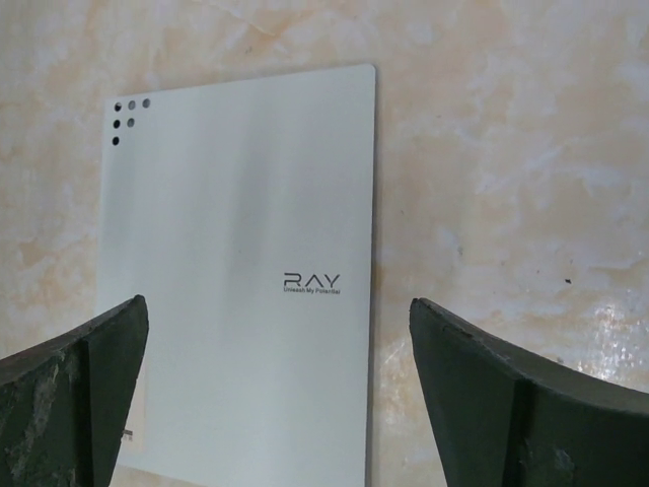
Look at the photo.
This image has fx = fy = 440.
I need to know which of the spot at (x=463, y=222) and the spot at (x=76, y=148) is farther from the camera.
Answer:
The spot at (x=76, y=148)
I need to know which of the spot at (x=456, y=436) and the spot at (x=150, y=366) is farther from the camera.
Answer:
The spot at (x=150, y=366)
dist the spot at (x=456, y=436) to the spot at (x=184, y=368)?
Answer:
28.2 cm
How far does the camera sit from the spot at (x=188, y=370)?
Answer:
34.5 cm
More than 70 cm between the camera and the spot at (x=184, y=368)? (yes/no)
Answer:
No
